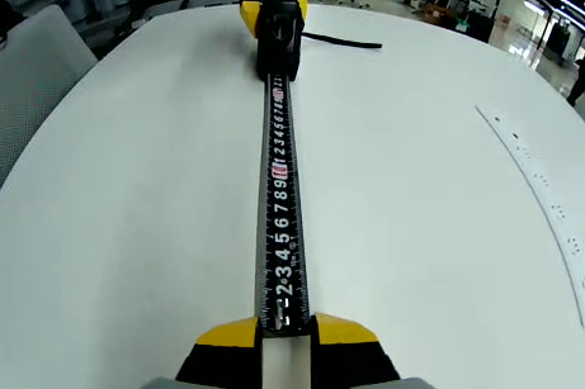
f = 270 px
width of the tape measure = 2.3 cm.
